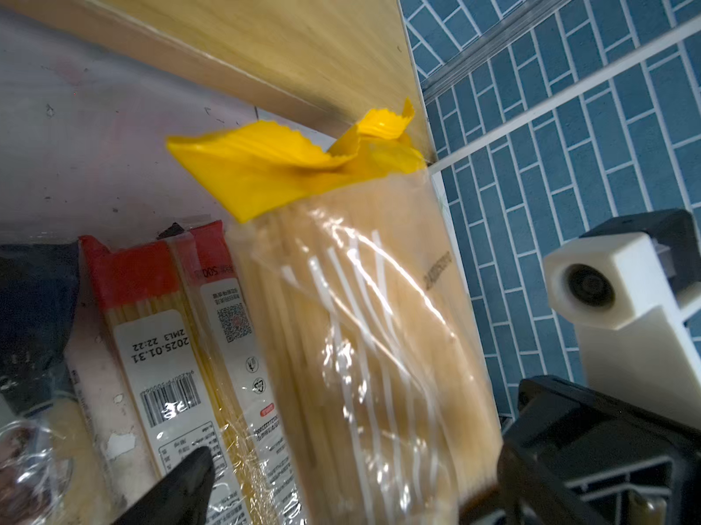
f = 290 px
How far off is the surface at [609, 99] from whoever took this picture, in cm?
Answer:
51.2 cm
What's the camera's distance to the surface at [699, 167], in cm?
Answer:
44.6 cm
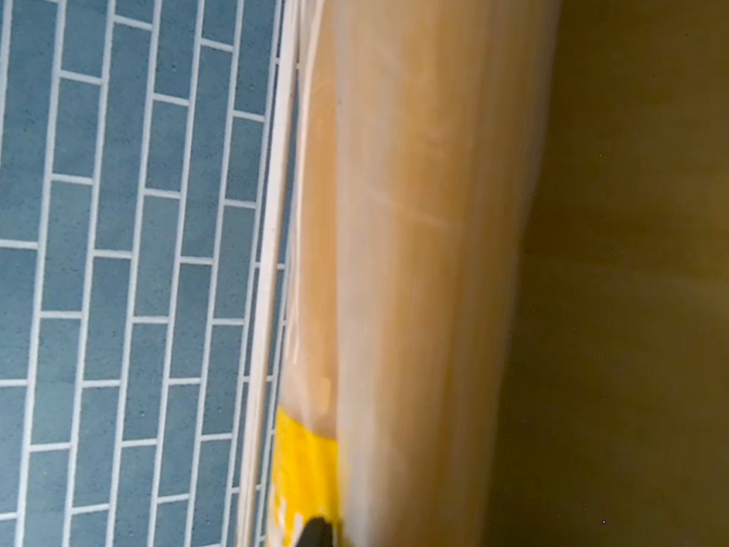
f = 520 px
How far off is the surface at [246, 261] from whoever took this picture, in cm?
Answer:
58.6 cm
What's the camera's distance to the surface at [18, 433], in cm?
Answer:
51.3 cm
